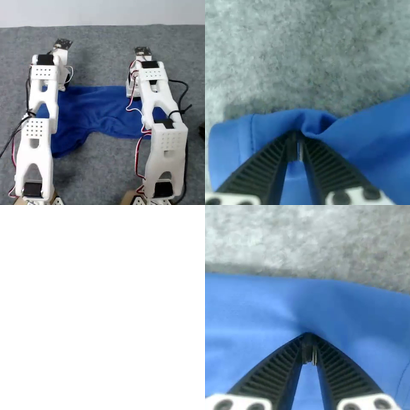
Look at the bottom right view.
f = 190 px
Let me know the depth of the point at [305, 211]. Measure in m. around 0.103m
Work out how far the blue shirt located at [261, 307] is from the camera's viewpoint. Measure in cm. around 12.0cm
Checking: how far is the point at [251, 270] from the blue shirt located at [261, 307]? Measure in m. around 0.022m
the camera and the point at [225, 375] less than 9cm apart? no
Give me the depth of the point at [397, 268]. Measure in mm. around 106mm
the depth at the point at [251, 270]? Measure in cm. around 11.6cm
